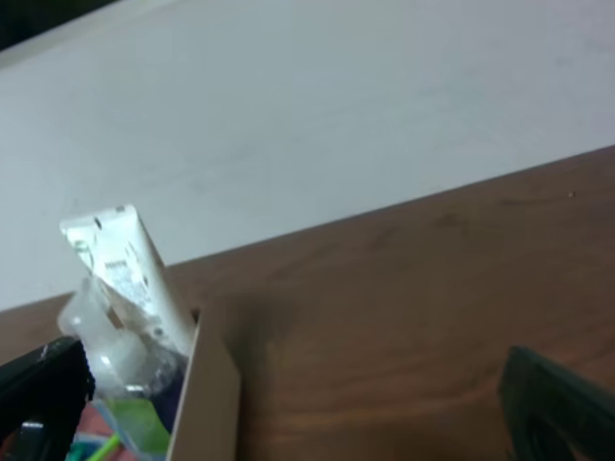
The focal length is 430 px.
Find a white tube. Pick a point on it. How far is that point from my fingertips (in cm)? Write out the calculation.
Where the fingertips would meet: pixel (287, 378), depth ≈ 9.5 cm
White tube: pixel (109, 238), depth ≈ 32.2 cm
Forward = object depth − fingertip depth = 32.2 − 9.5 = 22.7 cm
Right of the fingertips ≈ -13.4 cm
Down from the fingertips ≈ -2.2 cm
Total distance = √(forward² + right² + down²) = √(22.7² + (-13.4)² + (-2.2)²) = 26.5 cm
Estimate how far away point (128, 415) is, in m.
0.312
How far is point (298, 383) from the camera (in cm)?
39.1
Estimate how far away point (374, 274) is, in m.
0.496
